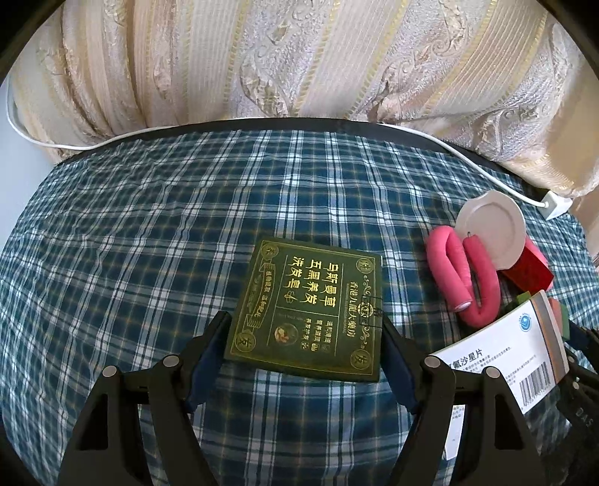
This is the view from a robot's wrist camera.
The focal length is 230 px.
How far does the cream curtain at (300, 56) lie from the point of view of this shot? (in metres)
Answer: 0.196 metres
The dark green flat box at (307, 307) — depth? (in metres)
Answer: 0.097 metres
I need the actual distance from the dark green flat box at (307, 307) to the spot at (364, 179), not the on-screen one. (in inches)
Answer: 5.8 inches
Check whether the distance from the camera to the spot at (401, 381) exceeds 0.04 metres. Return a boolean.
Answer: true
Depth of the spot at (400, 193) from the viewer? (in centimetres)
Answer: 19.0 centimetres
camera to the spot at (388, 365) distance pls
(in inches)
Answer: 3.3 inches
